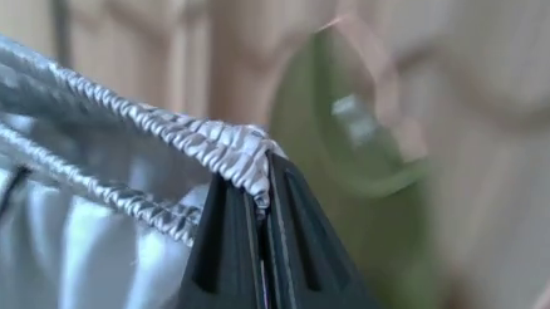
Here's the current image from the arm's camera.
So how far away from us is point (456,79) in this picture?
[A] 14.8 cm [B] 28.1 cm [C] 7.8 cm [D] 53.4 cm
[D]
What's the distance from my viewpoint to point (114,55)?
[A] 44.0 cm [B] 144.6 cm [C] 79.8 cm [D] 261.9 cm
[C]
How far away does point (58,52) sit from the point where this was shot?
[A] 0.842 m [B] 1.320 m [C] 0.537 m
[A]
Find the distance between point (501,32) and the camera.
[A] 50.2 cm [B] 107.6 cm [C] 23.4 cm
[A]
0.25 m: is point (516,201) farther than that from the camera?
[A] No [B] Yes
[B]
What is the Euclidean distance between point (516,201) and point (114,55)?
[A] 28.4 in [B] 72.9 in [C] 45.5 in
[A]
